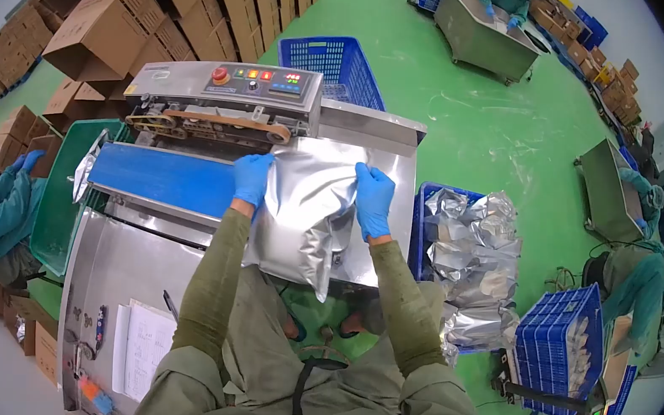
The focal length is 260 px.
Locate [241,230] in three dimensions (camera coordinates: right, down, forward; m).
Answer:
(-0.155, 0.040, 0.428)

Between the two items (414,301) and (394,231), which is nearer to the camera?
(414,301)

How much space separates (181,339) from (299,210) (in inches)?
11.67

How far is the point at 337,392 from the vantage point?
19.63 inches

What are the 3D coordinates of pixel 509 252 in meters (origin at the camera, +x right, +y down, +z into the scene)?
(0.656, 0.155, 0.777)

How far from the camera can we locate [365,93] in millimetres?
1153

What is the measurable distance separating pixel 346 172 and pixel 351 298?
0.721m

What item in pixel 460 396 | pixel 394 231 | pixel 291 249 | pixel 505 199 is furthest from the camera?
pixel 394 231

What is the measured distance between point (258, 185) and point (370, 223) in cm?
21.4

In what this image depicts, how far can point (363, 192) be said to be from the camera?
0.469 meters

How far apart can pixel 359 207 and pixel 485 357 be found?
1.215 meters

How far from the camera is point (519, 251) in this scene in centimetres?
75.7

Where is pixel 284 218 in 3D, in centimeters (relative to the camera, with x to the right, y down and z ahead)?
(-8.6, 1.9, 46.2)

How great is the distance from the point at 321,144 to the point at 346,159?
65 millimetres

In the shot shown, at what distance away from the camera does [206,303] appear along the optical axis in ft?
1.108

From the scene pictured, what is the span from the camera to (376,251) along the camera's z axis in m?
0.441

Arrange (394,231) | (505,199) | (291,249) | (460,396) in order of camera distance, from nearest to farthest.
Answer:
(460,396) → (291,249) → (505,199) → (394,231)

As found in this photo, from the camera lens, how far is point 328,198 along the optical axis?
478 mm

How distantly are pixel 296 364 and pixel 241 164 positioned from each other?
0.472 m

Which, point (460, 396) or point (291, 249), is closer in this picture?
point (460, 396)

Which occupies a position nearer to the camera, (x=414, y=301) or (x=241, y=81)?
(x=414, y=301)

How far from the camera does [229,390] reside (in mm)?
461

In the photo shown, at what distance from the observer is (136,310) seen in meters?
0.528
